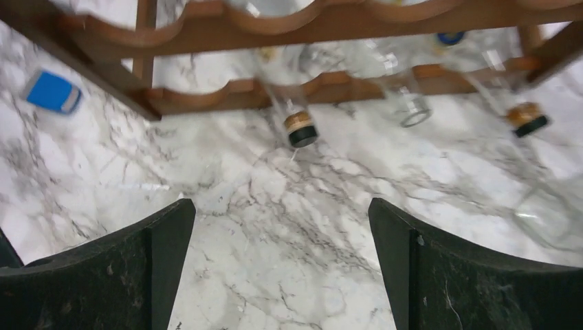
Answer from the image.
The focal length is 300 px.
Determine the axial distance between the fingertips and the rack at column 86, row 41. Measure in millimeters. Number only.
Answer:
134
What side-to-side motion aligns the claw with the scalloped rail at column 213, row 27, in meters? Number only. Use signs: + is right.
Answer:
-0.051
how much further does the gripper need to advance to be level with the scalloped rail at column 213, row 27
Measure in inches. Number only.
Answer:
5.1
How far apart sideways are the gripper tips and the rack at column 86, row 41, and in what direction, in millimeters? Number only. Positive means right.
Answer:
-151
